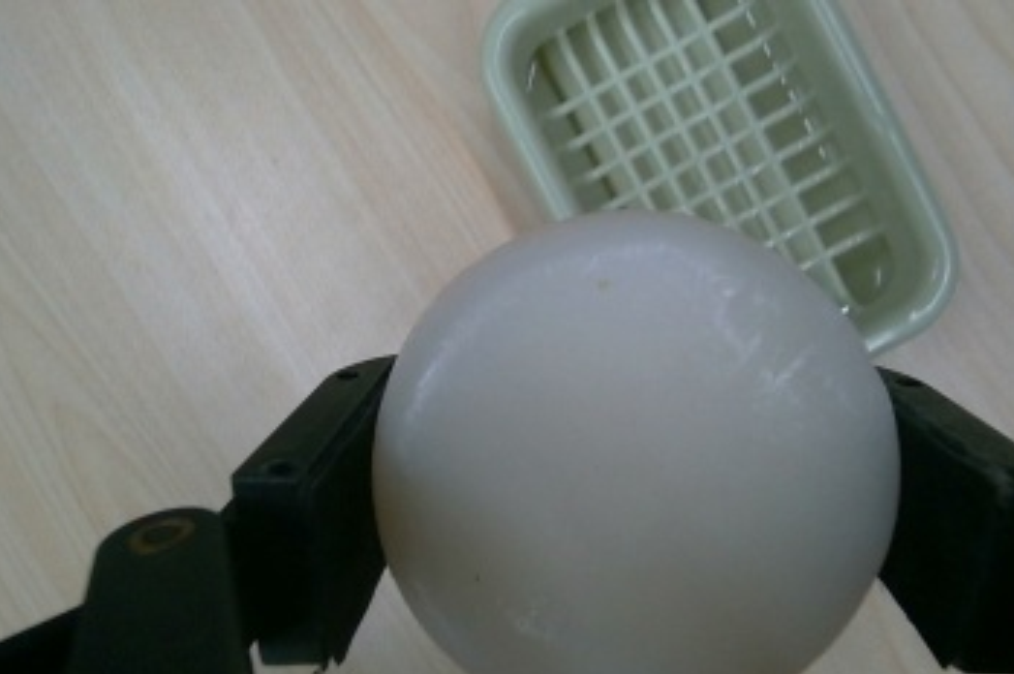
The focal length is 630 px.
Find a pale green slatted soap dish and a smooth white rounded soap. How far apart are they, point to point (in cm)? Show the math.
Pale green slatted soap dish: at (698, 108), depth ≈ 17.0 cm
Smooth white rounded soap: at (637, 434), depth ≈ 7.0 cm
Gap across the image ≈ 8.1 cm
Depth gap = 17.0 - 7.0 = 10.0 cm
Distance = √(gap across the image² + depth gap²) = √(8.1² + 10.0²) = 12.9 cm
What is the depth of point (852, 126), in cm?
15.9
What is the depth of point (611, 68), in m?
0.172
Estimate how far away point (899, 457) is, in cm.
8.0
